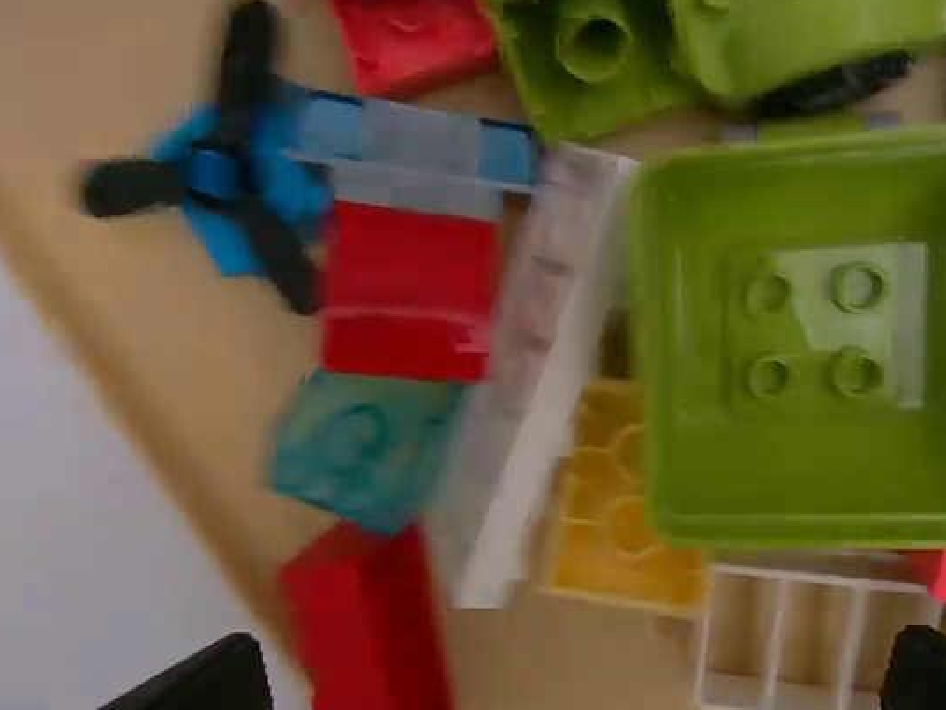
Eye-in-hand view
sideways move to the yellow block at (613,537):
Right 0.7 cm.
fingertip line-up move for the red block at (375,670):
Left 4.6 cm / down 4.8 cm.
distance camera to the yellow block at (613,537):
14.1 cm.
